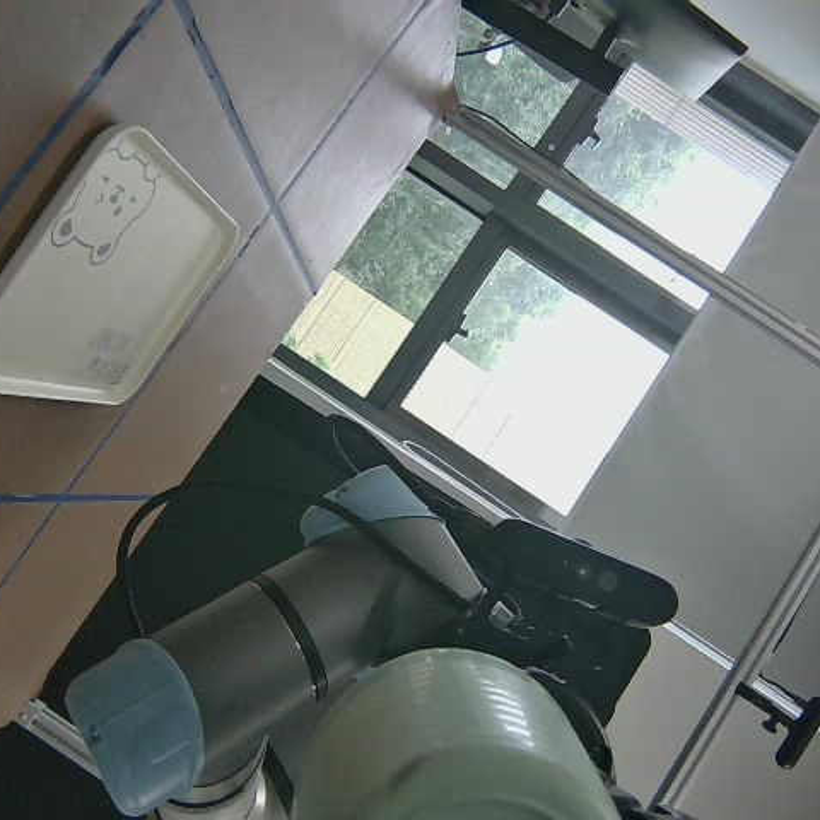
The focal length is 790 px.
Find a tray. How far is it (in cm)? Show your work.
Pixel: (128, 246)
Edges: (23, 395), (182, 171)
Span in the image = √((182 - 23)² + (395 - 171)²) = 275 px
Actual span ≈ 22.4 cm
Depth = focal length × actual span / span in the image = 790 × 22.4 / 275 = 64.3 cm
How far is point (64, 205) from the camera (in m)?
0.530
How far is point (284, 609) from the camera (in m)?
0.379
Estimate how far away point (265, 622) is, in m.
0.371
